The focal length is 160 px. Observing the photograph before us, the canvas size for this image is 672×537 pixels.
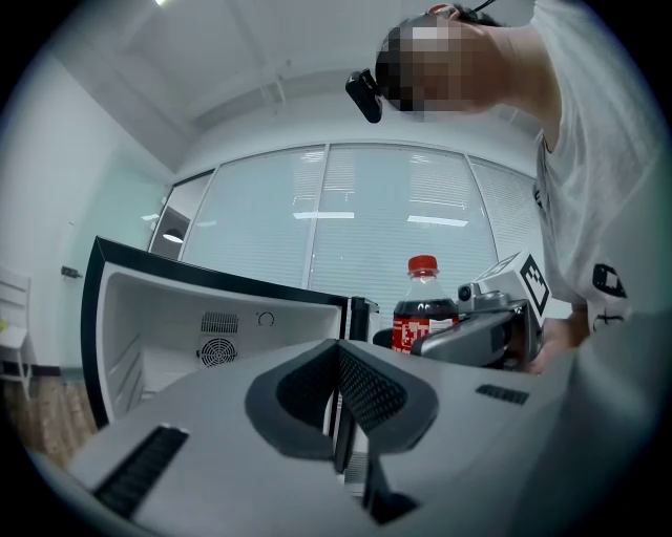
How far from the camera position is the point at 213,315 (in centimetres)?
30.5

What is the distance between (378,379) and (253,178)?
142.6 cm

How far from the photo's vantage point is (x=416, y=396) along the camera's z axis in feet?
0.15

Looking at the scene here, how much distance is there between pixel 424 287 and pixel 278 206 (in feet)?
3.36

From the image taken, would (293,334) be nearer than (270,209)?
Yes

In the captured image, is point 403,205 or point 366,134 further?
point 366,134

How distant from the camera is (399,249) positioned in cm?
77.5

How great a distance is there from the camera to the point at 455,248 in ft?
2.42

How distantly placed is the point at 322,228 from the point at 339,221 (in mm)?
99

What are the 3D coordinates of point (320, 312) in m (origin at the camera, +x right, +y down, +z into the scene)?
(-0.034, 0.095, 0.324)

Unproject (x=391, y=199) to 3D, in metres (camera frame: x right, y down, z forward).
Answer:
(0.314, -0.393, 0.858)

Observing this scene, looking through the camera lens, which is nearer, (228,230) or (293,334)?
(293,334)

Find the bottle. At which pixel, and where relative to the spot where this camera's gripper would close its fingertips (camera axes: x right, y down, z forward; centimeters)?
[422, 314], offset (5.9, -1.6, 0.3)

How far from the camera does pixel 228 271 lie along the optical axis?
87.6 centimetres

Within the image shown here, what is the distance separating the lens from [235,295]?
0.18 meters

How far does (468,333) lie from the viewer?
8.1 centimetres

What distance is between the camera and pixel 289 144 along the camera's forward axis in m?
1.09

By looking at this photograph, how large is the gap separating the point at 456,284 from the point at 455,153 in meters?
1.03
